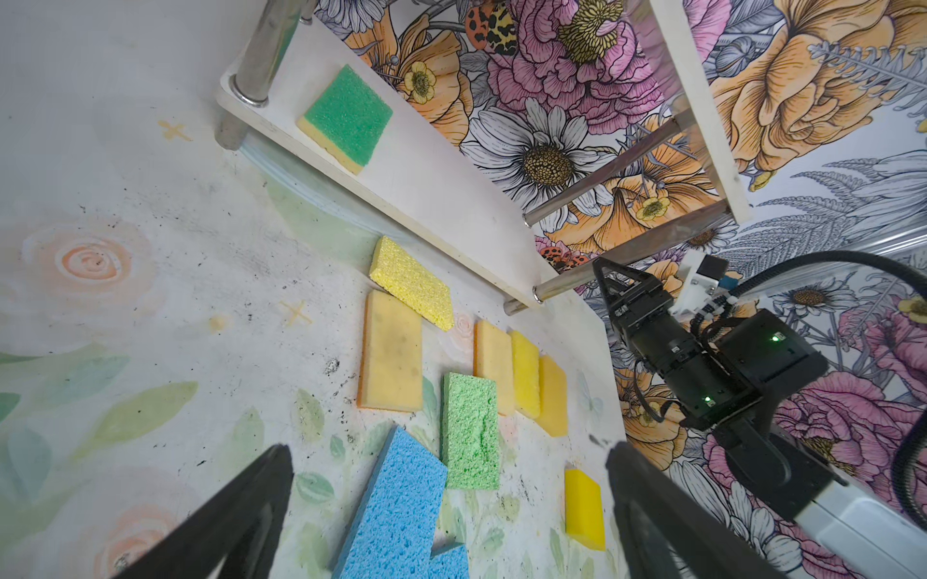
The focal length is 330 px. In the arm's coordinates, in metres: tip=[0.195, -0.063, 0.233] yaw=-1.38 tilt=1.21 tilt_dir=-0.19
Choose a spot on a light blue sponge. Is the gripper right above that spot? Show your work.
Light blue sponge: at (391, 533)
Spot straight below the gripper: (217, 494)
Gap right in the picture ≈ 0.132 m
Gap up in the picture ≈ -0.024 m
Picture right, in the arm's axes = (cos(yaw), sin(yaw)) = (cos(-1.38), sin(-1.38)) = (0.190, -0.982)
Picture up, in the arm's axes = (-sin(yaw), cos(yaw)) = (0.982, 0.190)
Move = gap right × picture right + gap up × picture up = 0.132 × (0.190, -0.982) + (-0.024) × (0.982, 0.190) = (0.002, -0.134) m
New position = tip + move = (0.195, -0.063) + (0.002, -0.134) = (0.197, -0.197) m
Length of the move = √(0.002² + (-0.134)²) = 0.134 m
Lined up (within 0.02 m)? 0.134 ≥ 0.02, so no
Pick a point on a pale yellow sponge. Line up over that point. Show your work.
Pale yellow sponge: at (397, 272)
Spot straight below the gripper: (217, 494)
Gap right in the picture ≈ 0.104 m
Gap up in the picture ≈ 0.209 m
Picture right, in the arm's axes = (cos(yaw), sin(yaw)) = (cos(-1.38), sin(-1.38)) = (0.190, -0.982)
Picture up, in the arm's axes = (-sin(yaw), cos(yaw)) = (0.982, 0.190)
Move = gap right × picture right + gap up × picture up = 0.104 × (0.190, -0.982) + 0.209 × (0.982, 0.190) = (0.225, -0.062) m
New position = tip + move = (0.195, -0.063) + (0.225, -0.062) = (0.420, -0.125) m
Length of the move = √(0.225² + (-0.062)²) = 0.233 m
Lined up already (within 0.02 m)? 0.233 ≥ 0.02, so no
